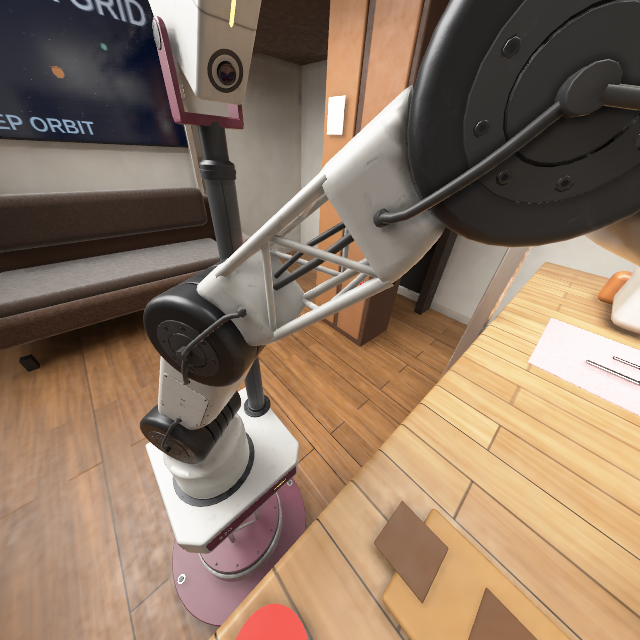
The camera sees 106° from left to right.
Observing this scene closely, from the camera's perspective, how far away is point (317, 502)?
1.188 metres

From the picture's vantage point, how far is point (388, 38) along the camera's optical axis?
1.136 metres

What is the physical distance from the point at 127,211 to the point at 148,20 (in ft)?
4.886

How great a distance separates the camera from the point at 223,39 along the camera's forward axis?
0.277 metres

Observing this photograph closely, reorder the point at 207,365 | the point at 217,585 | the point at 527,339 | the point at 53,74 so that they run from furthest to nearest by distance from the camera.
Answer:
1. the point at 53,74
2. the point at 217,585
3. the point at 527,339
4. the point at 207,365

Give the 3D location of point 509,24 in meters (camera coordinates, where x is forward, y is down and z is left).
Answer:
(0.092, -0.114, -0.073)

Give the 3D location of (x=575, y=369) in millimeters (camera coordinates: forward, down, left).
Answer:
(744, 154, -796)

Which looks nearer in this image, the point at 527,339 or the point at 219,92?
the point at 219,92

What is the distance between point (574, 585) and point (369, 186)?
64.3cm

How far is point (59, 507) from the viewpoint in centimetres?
111.8

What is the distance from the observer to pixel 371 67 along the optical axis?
4.051 feet

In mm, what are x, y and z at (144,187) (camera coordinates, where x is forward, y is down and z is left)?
(2391, -1327, 1757)

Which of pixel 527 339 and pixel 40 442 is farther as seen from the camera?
pixel 40 442

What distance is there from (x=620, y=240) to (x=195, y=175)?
324.5 centimetres

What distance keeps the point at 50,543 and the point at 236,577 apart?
849 mm

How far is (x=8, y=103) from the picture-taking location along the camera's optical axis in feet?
5.491

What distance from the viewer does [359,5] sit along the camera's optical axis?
1.174 m

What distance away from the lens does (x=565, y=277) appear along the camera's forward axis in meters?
1.349

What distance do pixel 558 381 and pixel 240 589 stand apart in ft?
4.374

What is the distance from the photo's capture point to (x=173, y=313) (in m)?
0.251

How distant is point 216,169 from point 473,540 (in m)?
0.755

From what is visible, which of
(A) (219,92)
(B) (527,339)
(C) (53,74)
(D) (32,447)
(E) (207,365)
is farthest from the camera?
(C) (53,74)

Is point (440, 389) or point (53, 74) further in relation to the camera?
point (53, 74)
